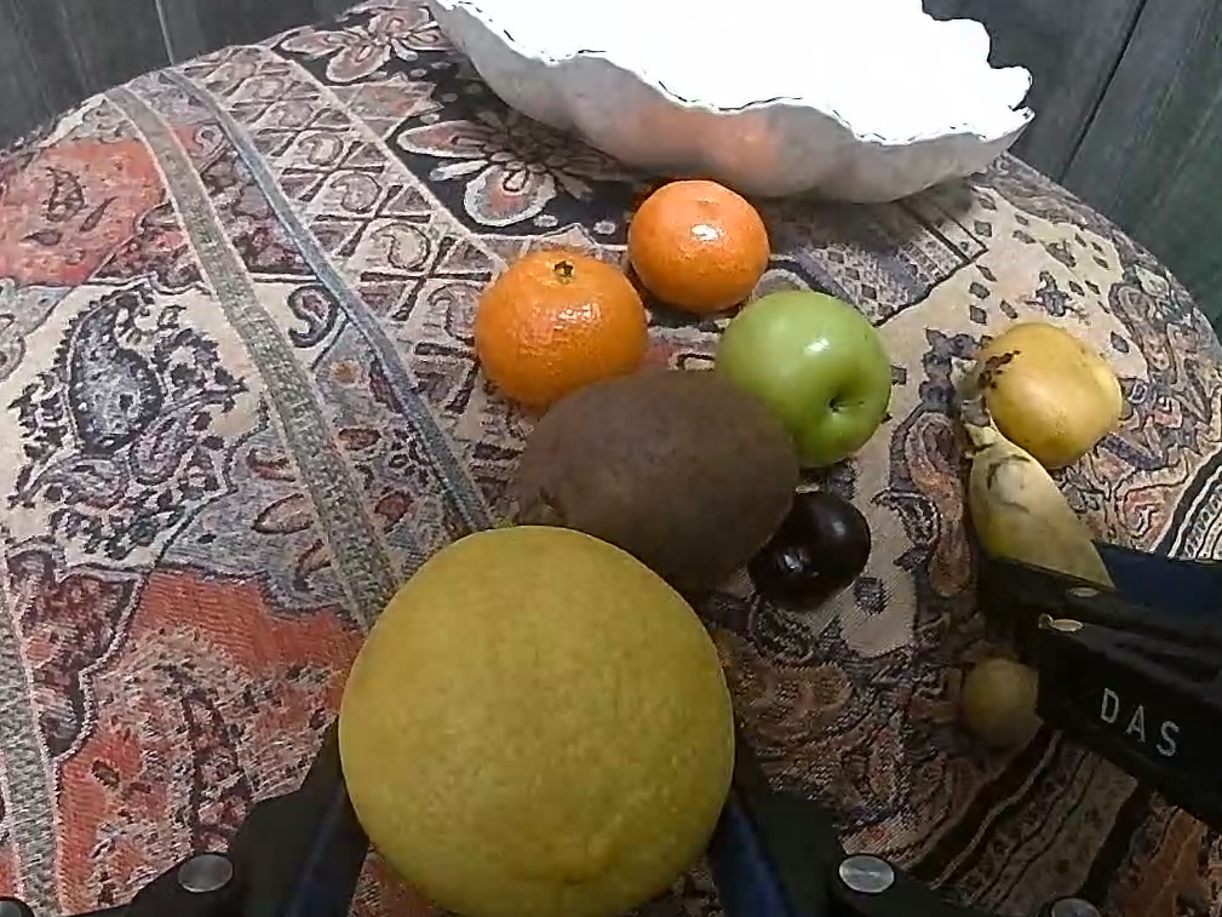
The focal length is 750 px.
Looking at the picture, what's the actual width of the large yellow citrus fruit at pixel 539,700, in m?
0.05
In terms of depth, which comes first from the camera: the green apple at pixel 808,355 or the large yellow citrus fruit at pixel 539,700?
large yellow citrus fruit
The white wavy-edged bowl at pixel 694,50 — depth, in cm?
34
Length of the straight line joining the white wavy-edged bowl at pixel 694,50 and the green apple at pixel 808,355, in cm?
28
